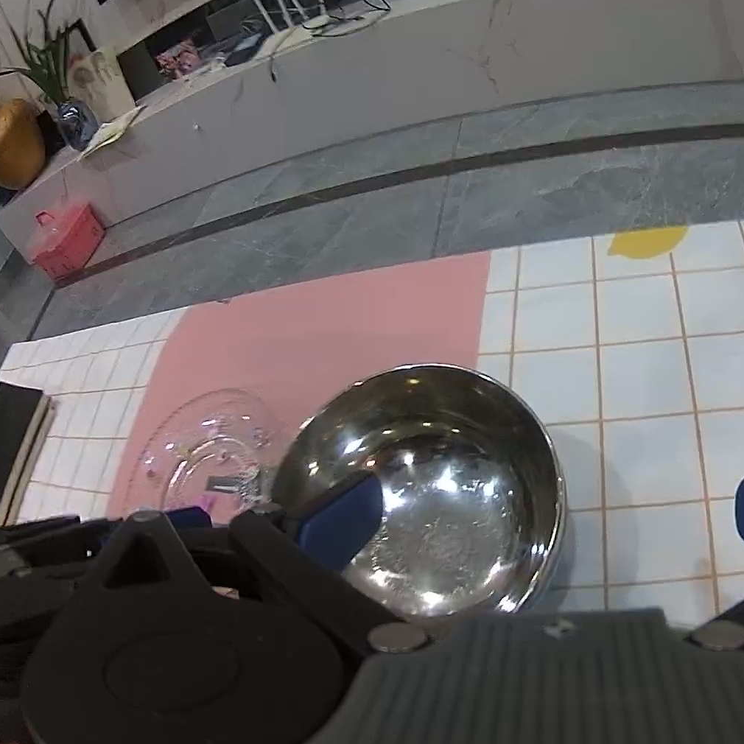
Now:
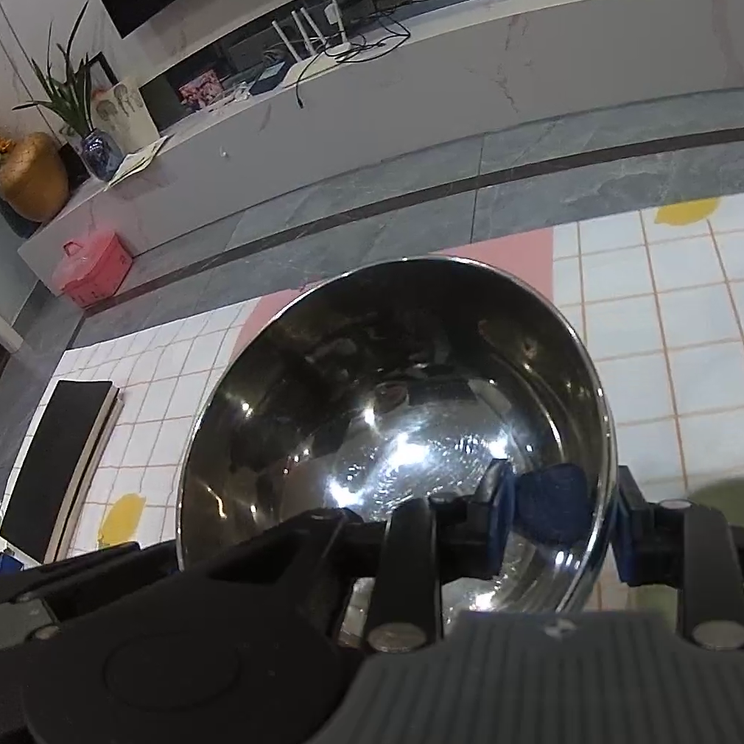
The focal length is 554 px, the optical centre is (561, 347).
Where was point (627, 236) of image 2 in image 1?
[574, 269]
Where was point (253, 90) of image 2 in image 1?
[228, 62]
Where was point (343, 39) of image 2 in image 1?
[322, 11]
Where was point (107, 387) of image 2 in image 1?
[39, 395]
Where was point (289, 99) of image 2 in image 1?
[262, 72]
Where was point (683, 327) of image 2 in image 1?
[625, 392]
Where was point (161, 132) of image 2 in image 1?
[136, 102]
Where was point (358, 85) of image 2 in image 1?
[333, 60]
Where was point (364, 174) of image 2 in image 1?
[336, 153]
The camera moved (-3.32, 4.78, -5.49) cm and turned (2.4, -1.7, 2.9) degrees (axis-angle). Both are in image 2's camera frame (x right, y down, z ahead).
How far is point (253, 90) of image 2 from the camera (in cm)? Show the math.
Match in image 1: (228, 62)
Lens distortion: too large to triangulate
Depth by eye ≈ 126.4 cm
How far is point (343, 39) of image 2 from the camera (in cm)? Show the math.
Match in image 1: (322, 11)
Lens distortion: too large to triangulate
Depth by eye ≈ 124.9 cm
